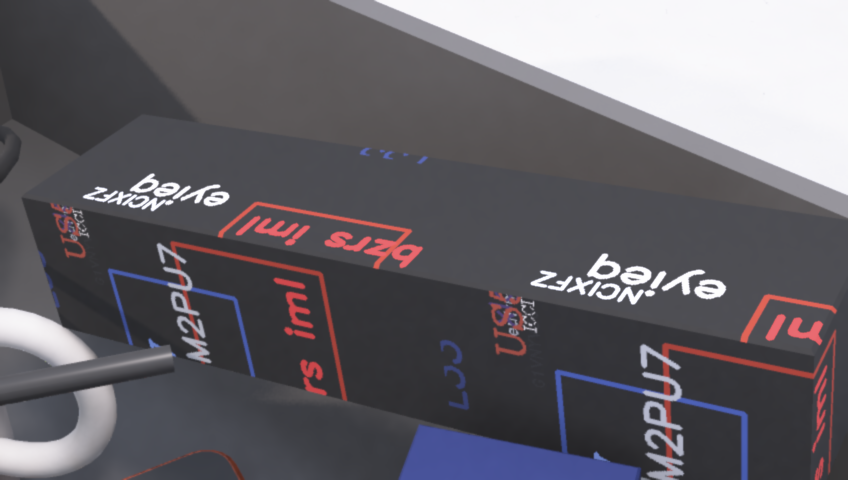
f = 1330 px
Could you tell me how far apart the spot at pixel column 41, row 208 and the spot at pixel column 252, row 283 really are in inches? Answer: 2.4 inches
Where along the depth axis is the spot at pixel column 211, row 85, counting from the camera in inches? Answer: 17.2 inches
If I'm looking through this camera, how far away is the spot at pixel column 698, row 244 in inches? Answer: 10.4 inches
What's the depth to the spot at pixel column 820, row 311 in inches? Answer: 9.5 inches
Tell me the depth offset from the spot at pixel column 252, row 283 to the spot at pixel column 414, row 71. Measure in inches. Answer: 3.1 inches
What's the range from the camera to the spot at pixel column 23, row 198 in inches? Answer: 12.7 inches
